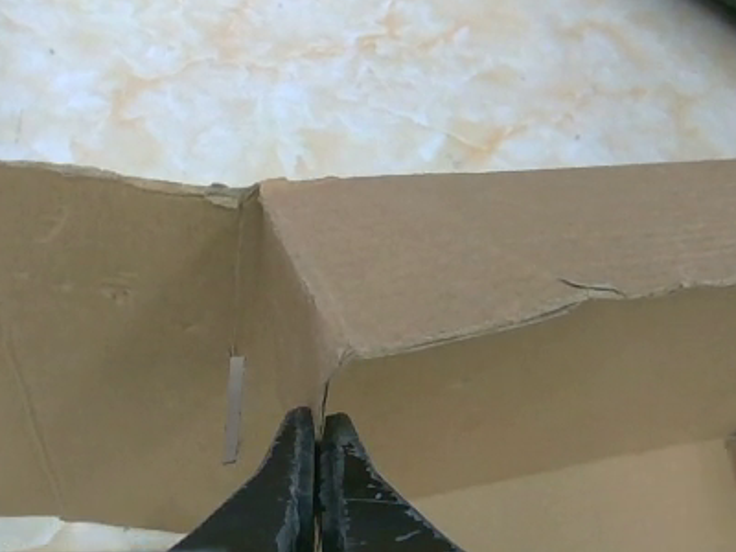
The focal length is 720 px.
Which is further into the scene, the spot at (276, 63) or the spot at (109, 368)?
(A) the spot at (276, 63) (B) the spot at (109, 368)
A
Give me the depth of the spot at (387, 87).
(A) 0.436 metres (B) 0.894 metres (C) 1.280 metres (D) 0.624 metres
A
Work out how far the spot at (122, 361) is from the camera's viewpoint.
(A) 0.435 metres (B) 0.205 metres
B
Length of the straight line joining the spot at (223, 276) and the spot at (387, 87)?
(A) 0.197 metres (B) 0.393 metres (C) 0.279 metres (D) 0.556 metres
C
